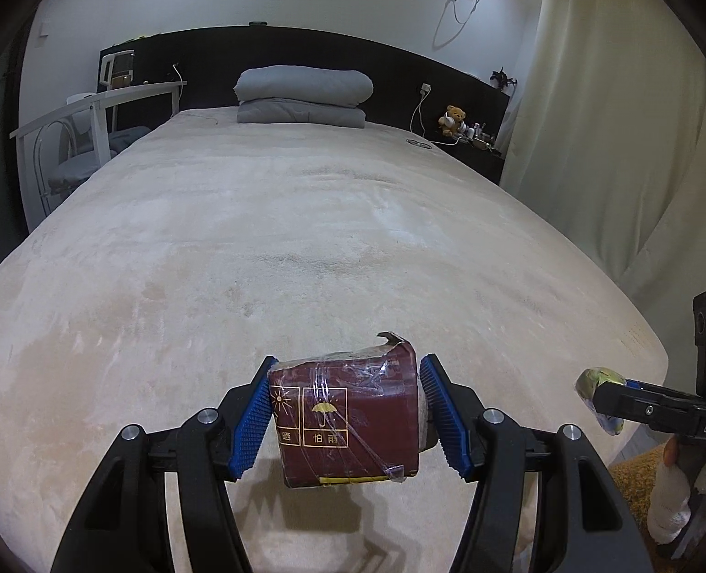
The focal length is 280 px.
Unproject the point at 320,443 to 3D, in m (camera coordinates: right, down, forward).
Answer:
(-0.011, 0.055, 0.088)

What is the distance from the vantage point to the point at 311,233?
1.217ft

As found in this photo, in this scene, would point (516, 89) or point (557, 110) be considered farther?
point (516, 89)

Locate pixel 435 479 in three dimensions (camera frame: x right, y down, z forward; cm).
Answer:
(6.5, 15.1, 17.7)

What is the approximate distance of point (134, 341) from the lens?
19.8cm

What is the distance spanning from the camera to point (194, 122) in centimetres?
98.7

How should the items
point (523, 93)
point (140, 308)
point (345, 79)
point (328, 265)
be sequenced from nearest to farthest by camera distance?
point (140, 308)
point (328, 265)
point (345, 79)
point (523, 93)

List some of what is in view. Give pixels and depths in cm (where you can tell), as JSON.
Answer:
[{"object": "teddy bear", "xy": [453, 120], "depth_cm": 168.0}, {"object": "curtain", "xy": [626, 138]}, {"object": "beige bed", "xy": [306, 243], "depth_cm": 34.8}, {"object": "dark red carton", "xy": [352, 422], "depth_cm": 9.1}]

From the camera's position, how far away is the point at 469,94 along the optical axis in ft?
5.40

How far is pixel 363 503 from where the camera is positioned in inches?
6.21

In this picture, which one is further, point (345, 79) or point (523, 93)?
point (523, 93)

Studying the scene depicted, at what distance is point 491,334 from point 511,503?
0.982 feet

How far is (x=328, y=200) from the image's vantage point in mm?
462

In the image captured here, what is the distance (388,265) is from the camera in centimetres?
34.8

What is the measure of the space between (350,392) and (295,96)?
4.618 ft

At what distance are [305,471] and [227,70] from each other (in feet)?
6.27

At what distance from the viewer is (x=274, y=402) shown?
9.4 cm

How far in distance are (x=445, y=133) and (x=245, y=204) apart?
6.028ft
